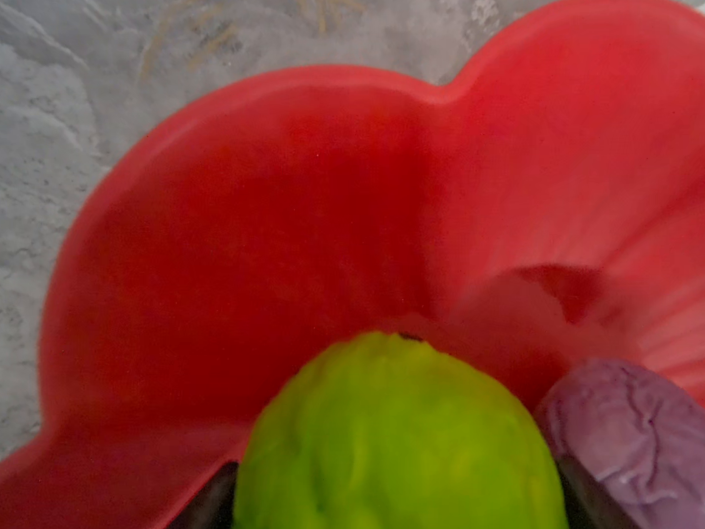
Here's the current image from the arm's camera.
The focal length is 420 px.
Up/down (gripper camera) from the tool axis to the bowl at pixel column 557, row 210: up
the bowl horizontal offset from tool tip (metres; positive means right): +0.047
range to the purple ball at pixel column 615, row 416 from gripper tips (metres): 0.053
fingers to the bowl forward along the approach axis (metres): 0.049
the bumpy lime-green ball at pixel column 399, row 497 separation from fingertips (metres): 0.033
